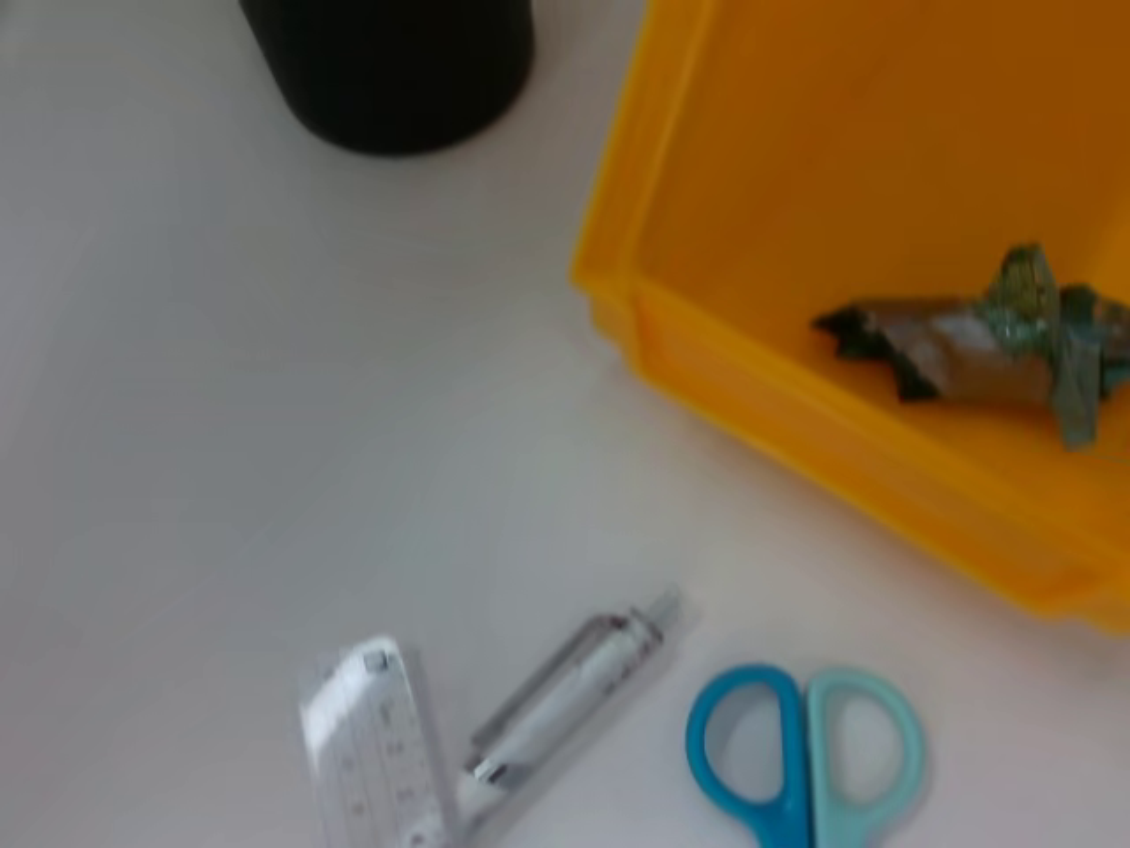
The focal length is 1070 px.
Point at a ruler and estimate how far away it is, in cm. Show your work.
Location: (382, 790)
Endpoints: (310, 765), (434, 738)
Size in pixels = √((434 - 310)² + (765 - 738)²) = 127 px
Real size ≈ 2.9 cm
Depth = focal length · real size / size in pixels = 1070 · 2.9 / 127 = 24.4 cm
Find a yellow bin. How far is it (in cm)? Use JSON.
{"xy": [814, 154], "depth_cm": 30.0}
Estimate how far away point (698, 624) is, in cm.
25.9
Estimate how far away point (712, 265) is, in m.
0.282
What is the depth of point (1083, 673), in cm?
25.1
